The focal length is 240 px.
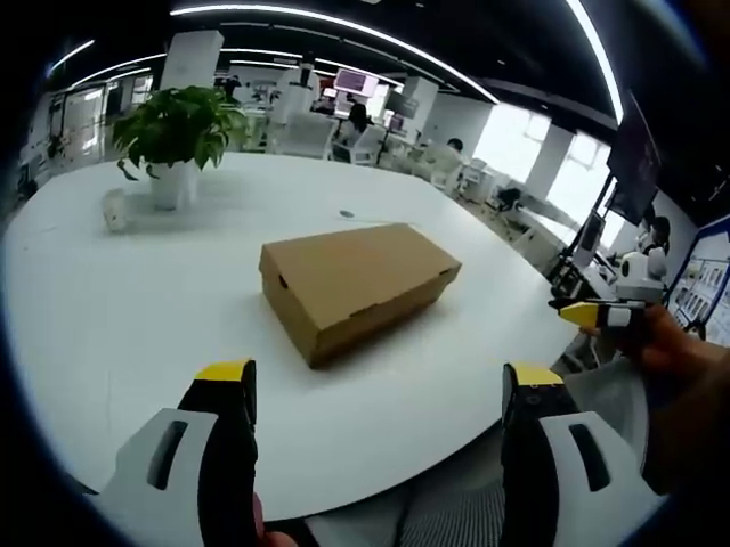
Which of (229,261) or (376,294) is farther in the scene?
(229,261)

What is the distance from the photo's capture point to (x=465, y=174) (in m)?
4.631

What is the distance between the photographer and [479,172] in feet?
14.886

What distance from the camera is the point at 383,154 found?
13.635 feet

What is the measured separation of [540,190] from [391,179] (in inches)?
188.49

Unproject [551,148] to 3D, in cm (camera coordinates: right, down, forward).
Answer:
(386.4, -256.2, 380.9)

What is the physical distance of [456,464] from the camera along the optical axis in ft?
0.733

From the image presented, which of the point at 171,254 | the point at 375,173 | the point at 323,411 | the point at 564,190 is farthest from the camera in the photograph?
the point at 564,190

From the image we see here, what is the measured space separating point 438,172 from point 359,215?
9.442 feet

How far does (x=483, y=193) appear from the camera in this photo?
15.445ft

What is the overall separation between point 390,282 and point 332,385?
6.12 inches

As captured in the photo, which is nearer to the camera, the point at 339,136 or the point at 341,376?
the point at 341,376

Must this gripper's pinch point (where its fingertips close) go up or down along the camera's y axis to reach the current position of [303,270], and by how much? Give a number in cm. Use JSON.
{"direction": "up", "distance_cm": 4.4}

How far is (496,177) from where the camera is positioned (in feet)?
15.135

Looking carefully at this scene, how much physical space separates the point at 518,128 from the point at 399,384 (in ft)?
20.572

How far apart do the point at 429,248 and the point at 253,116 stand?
3327 mm

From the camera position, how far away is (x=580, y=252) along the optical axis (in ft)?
2.503

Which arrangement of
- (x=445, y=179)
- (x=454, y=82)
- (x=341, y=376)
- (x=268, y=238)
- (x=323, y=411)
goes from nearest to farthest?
(x=323, y=411) < (x=341, y=376) < (x=268, y=238) < (x=445, y=179) < (x=454, y=82)

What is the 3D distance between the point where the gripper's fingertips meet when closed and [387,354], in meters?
0.227

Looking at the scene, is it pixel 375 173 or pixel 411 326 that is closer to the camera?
pixel 411 326

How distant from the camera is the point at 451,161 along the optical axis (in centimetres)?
300.7

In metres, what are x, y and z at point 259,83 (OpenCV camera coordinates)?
(-2.992, -4.684, 4.388)

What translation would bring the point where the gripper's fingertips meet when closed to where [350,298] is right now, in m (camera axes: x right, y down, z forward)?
(-0.026, -0.013, 0.153)

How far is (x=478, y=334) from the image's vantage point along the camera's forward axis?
42.7 cm

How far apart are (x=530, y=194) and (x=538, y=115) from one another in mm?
2017

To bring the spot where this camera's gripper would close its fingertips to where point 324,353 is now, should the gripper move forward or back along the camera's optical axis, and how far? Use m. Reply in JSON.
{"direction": "forward", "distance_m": 0.156}

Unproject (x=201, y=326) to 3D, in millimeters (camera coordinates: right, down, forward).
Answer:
(-240, 84, 263)
